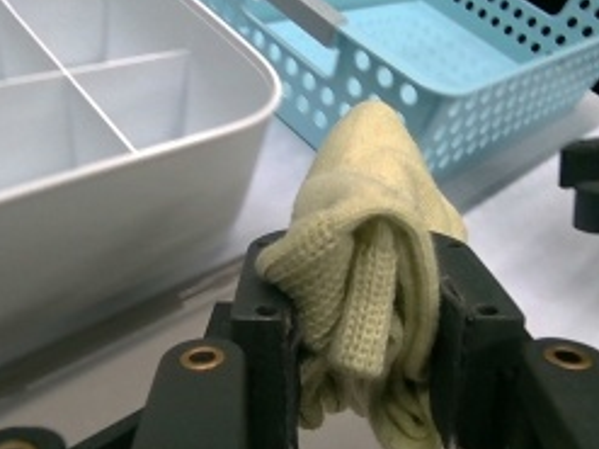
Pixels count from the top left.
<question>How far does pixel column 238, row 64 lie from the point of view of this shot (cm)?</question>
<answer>around 22.7 cm</answer>
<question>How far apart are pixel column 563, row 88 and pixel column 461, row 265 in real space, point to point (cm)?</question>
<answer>around 33.7 cm</answer>
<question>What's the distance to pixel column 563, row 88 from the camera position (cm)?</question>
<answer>around 36.9 cm</answer>
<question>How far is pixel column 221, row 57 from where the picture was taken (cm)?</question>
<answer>around 23.4 cm</answer>
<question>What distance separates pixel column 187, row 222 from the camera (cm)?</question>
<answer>around 20.4 cm</answer>
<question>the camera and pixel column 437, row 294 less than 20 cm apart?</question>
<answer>yep</answer>
